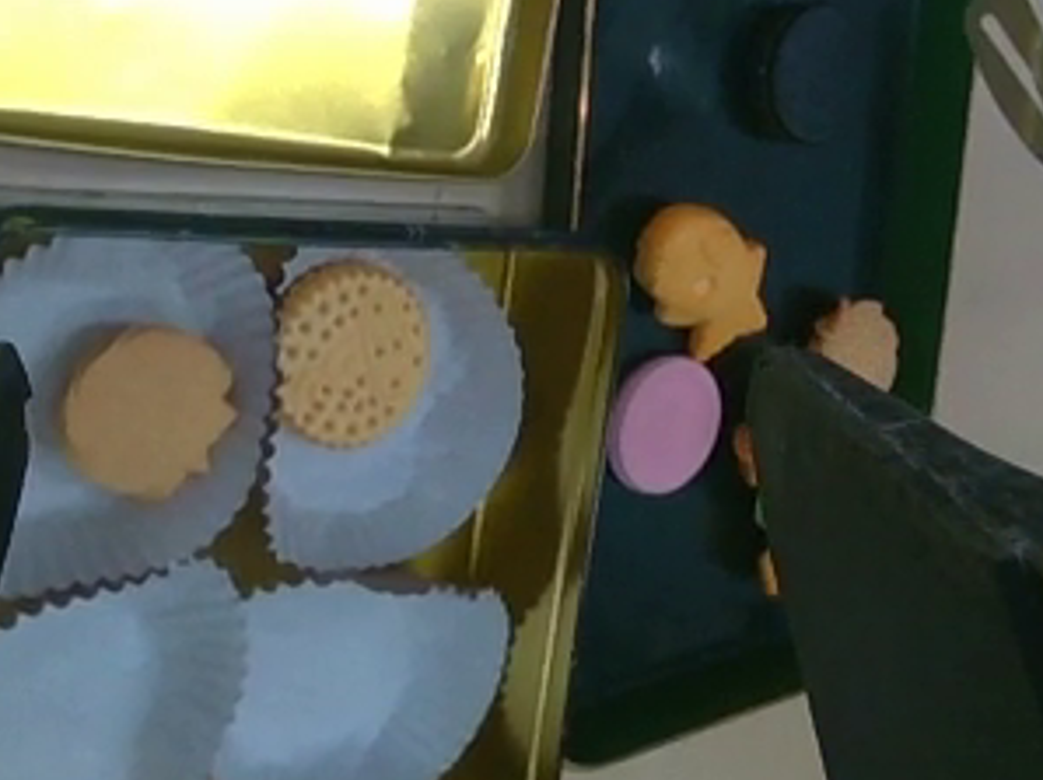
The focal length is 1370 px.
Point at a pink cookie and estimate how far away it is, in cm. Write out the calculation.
Pixel: (666, 414)
Edge pixels: (665, 358), (665, 491)
Size in the image = 491 - 358 = 133 px
Actual size: about 4.4 cm
Distance from the camera = focal length * actual size / size in the image = 1370 * 4.4 / 133 = 45.3 cm
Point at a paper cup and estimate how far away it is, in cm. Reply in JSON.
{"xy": [99, 708], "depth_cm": 33.3}
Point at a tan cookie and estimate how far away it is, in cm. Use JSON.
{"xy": [355, 334], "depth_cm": 35.2}
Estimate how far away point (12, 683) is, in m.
0.32
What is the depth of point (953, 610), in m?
0.09
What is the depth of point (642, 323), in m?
0.43
